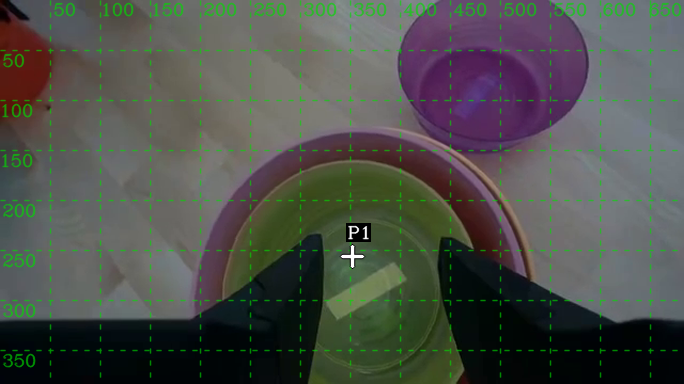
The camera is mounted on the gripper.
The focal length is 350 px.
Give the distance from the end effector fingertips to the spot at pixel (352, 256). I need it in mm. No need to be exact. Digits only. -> 82
